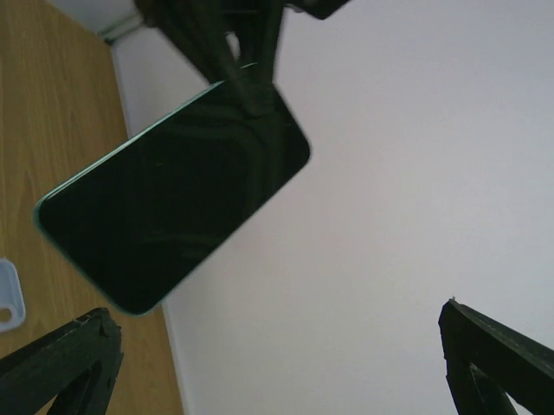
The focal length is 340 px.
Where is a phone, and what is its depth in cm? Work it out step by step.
Position in the image: (137, 220)
Opposite edges: (79, 269), (245, 116)
Size in pixels = √((245 - 79)² + (269 - 116)²) = 226 px
True size ≈ 11.3 cm
Distance from the camera = focal length · true size / size in pixels = 340 · 11.3 / 226 = 17.0 cm
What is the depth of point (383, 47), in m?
0.56
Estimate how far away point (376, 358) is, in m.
0.51
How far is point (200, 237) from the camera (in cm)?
17.5
